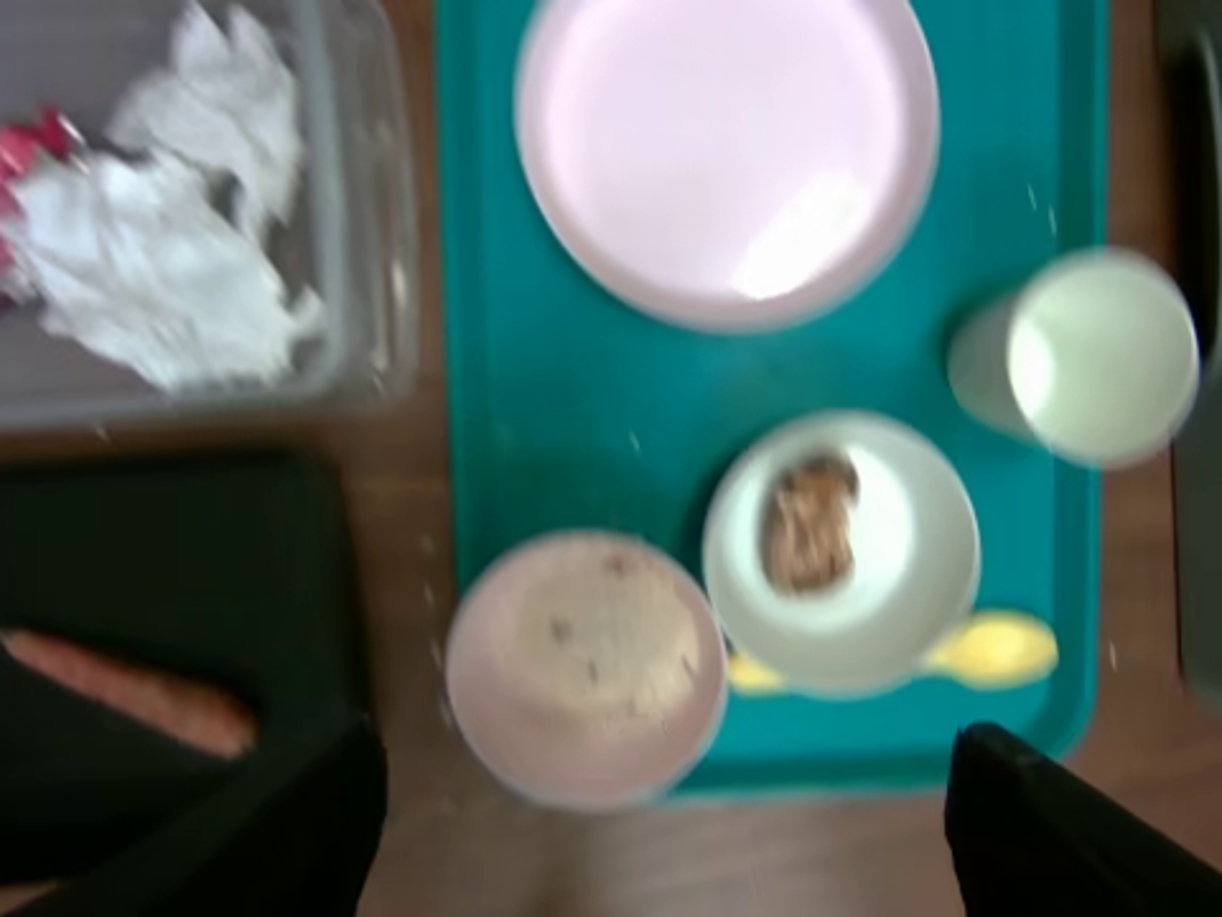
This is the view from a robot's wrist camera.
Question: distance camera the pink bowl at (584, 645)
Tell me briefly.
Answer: 39 cm.

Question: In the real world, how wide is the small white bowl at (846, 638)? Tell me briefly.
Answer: Somewhere near 12 cm.

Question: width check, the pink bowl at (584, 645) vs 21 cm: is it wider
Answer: No.

